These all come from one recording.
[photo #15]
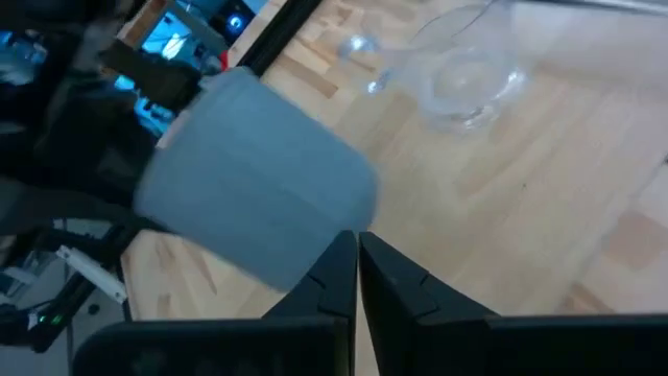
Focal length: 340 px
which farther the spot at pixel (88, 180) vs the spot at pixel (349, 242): spot at pixel (88, 180)
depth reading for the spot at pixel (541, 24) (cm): 22.1
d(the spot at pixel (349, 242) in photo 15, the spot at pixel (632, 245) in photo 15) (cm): 14.8
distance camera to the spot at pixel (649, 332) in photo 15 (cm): 3.6
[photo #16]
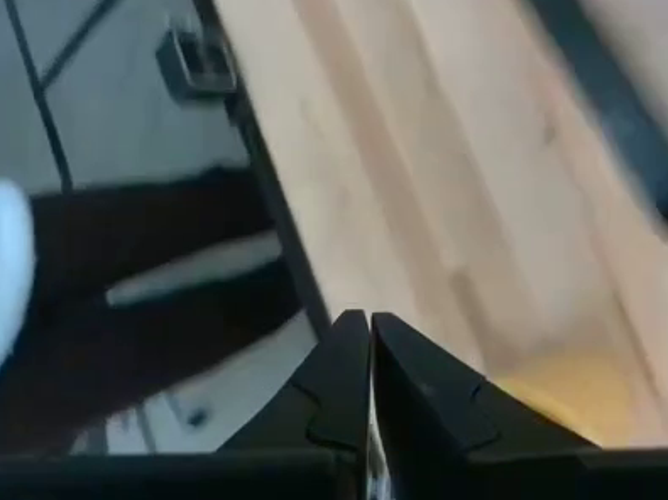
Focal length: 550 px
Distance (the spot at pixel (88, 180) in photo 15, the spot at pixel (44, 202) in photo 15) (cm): 2.1
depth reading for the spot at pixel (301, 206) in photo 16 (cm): 39.4
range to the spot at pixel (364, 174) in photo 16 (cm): 36.1
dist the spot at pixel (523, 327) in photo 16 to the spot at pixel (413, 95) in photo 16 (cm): 15.0
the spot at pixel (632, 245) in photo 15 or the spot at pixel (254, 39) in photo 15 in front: spot at pixel (632, 245) in photo 15
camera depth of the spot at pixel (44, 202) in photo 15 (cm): 15.3
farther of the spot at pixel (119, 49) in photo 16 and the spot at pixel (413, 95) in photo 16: spot at pixel (119, 49) in photo 16
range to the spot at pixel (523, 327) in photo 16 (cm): 31.1
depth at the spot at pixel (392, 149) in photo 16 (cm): 34.6
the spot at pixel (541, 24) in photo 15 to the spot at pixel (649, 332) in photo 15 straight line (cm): 24.4
